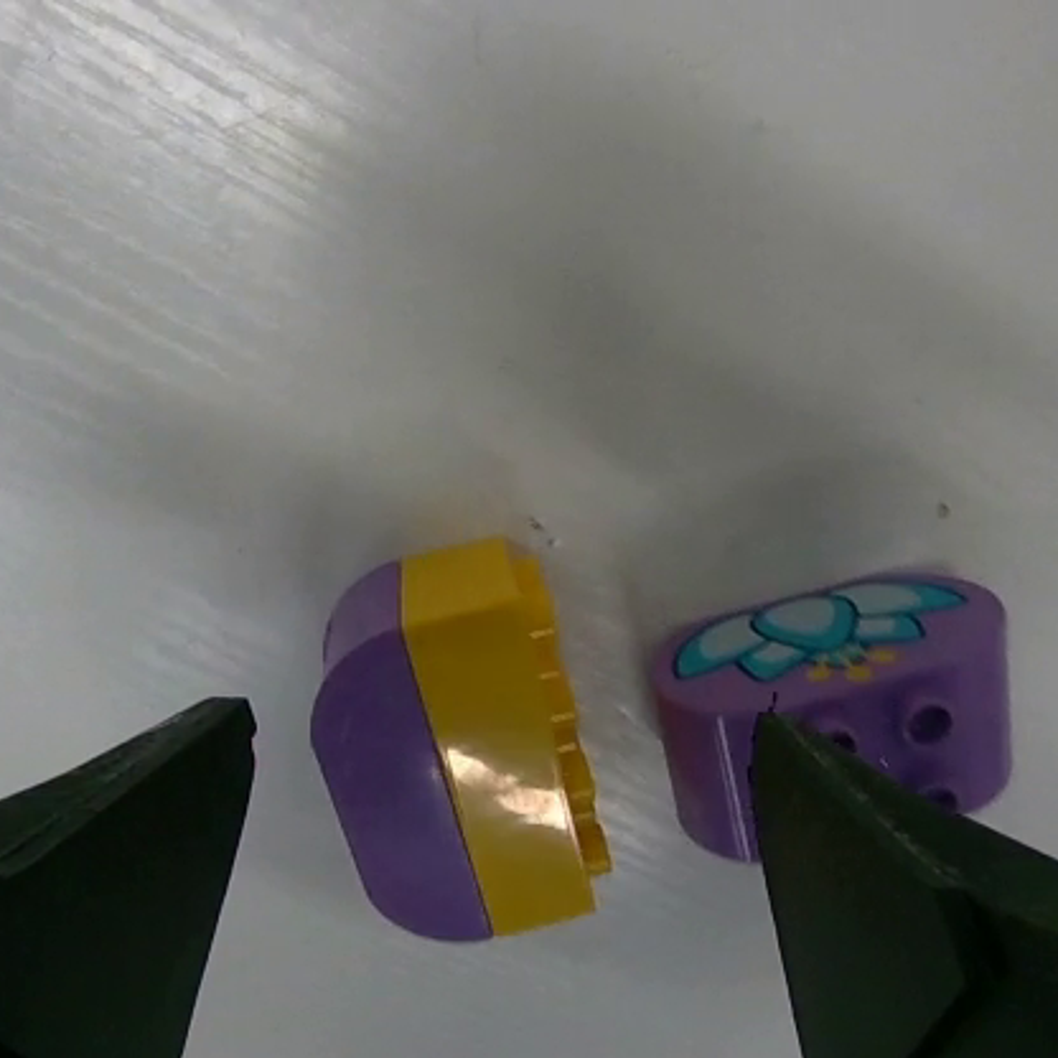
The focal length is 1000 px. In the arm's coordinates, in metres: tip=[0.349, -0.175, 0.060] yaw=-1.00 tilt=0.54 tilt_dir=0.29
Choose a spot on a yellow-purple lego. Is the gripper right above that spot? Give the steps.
Yellow-purple lego: at (459, 754)
Going straight down, the gripper lands at: (483, 693)
Offset right in the image ≈ -0.004 m
Offset up in the image ≈ -0.010 m
Image right, in the arm's axes = (cos(yaw), sin(yaw)) = (cos(-1.00), sin(-1.00)) = (0.540, -0.841)
Image up, in the arm's axes = (-sin(yaw), cos(yaw)) = (0.841, 0.540)
Move = offset right × image right + offset up × image up = -0.004 × (0.540, -0.841) + (-0.010) × (0.841, 0.540) = (-0.011, -0.002) m
Target = tip + move = (0.349, -0.175) + (-0.011, -0.002) = (0.338, -0.177) m
Distance to move = √((-0.011)² + (-0.002)²) = 0.011 m
Lined up (within 0.02 m)? 0.011 < 0.02, so yes
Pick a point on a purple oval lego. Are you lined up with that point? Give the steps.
Purple oval lego: at (840, 705)
Going straight down, the gripper lands at: (483, 693)
Offset right in the image ≈ 0.057 m
Offset up in the image ≈ -0.001 m
Image right, in the arm's axes = (cos(yaw), sin(yaw)) = (cos(-1.00), sin(-1.00)) = (0.540, -0.841)
Image up, in the arm's axes = (-sin(yaw), cos(yaw)) = (0.841, 0.540)
Move = offset right × image right + offset up × image up = 0.057 × (0.540, -0.841) + (-0.001) × (0.841, 0.540) = (0.030, -0.048) m
Target = tip + move = (0.349, -0.175) + (0.030, -0.048) = (0.379, -0.223) m
Distance to move = √(0.030² + (-0.048)²) = 0.057 m
Lined up (within 0.02 m)? 0.057 ≥ 0.02, so no
